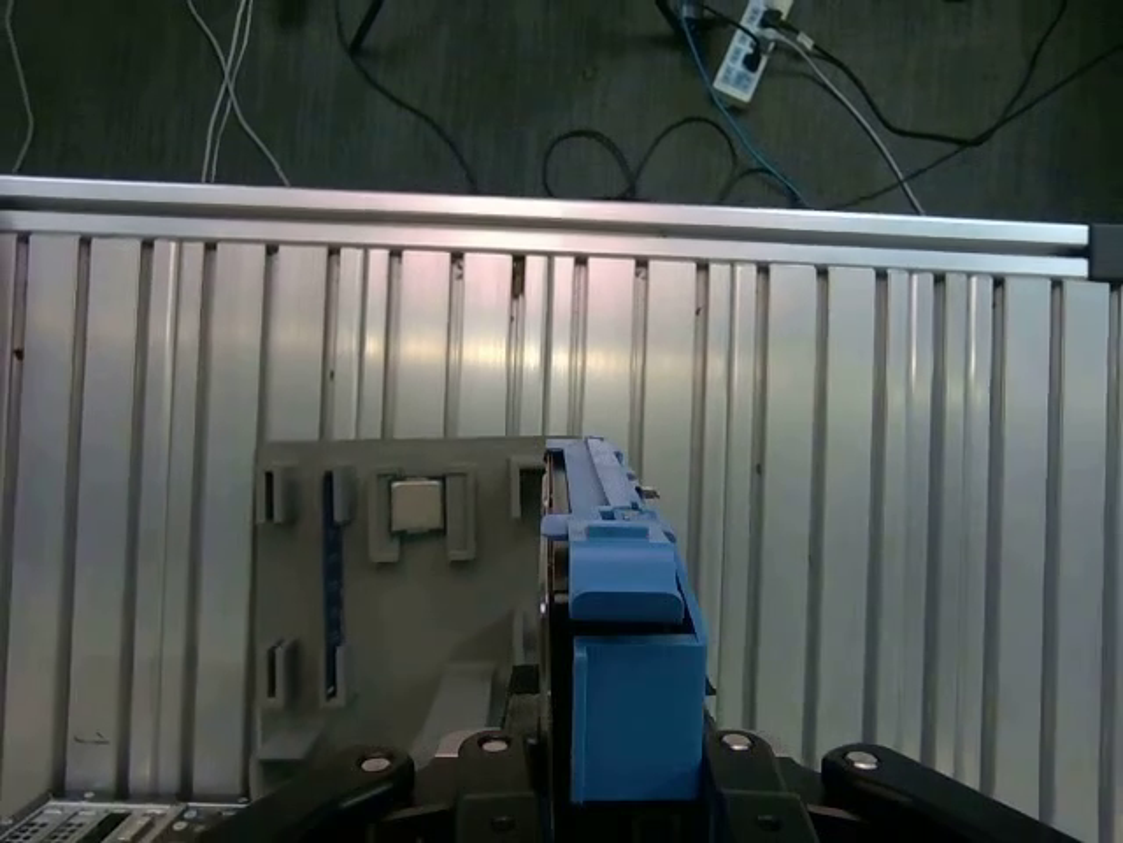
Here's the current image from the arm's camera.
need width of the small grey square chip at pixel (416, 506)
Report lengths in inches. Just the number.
1.3

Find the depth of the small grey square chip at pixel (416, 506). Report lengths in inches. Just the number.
16.9

